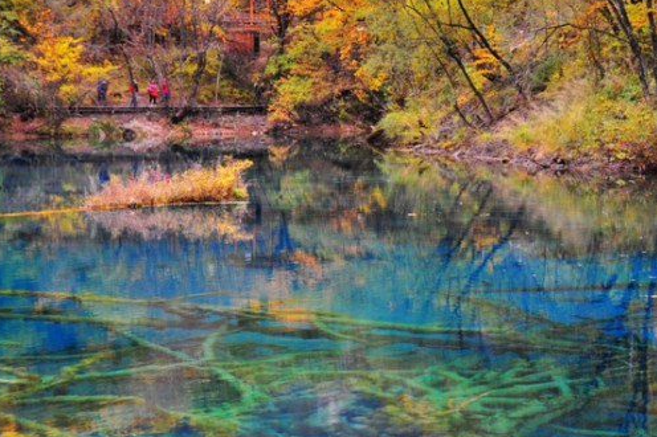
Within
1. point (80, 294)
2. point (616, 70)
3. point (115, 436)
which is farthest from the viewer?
point (616, 70)

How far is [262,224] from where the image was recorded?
14.1m

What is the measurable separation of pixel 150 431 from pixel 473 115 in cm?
2774

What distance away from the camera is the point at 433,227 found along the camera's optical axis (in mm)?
13809

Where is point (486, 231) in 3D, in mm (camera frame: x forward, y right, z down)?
(13196, 2474, 197)

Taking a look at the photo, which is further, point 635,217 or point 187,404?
point 635,217

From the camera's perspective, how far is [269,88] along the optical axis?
166 feet

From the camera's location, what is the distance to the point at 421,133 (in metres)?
34.3

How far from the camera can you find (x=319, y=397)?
5.84 m

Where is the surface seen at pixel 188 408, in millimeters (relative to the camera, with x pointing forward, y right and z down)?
(5645, -945, 1285)

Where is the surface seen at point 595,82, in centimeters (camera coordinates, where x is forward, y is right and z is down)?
(2555, 805, -409)

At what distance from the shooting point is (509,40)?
2963 centimetres

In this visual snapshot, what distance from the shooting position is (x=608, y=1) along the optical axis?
22.7 metres

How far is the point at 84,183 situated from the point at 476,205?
1052 cm

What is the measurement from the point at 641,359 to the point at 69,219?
10923 mm

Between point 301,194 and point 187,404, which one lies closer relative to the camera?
point 187,404

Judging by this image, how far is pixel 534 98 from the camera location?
2863cm

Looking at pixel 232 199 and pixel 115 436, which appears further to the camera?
pixel 232 199

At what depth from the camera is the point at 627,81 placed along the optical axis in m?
24.2

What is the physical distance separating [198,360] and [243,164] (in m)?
11.7

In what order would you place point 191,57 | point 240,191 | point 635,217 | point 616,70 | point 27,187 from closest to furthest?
point 635,217
point 240,191
point 27,187
point 616,70
point 191,57

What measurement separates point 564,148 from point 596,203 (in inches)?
318

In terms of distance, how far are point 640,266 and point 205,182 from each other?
30.2ft
